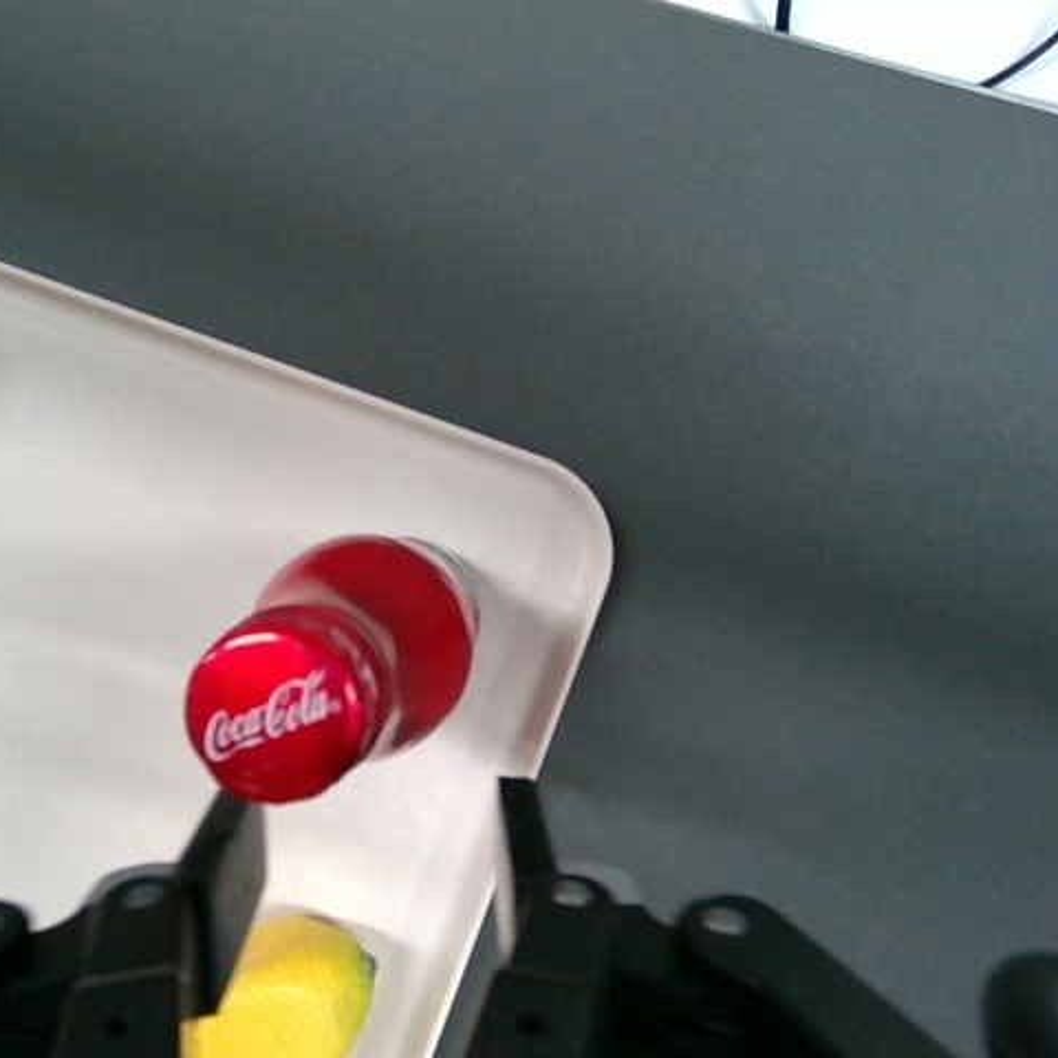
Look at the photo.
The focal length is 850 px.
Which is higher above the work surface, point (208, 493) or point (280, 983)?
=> point (280, 983)
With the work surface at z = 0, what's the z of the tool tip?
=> 15.0 centimetres
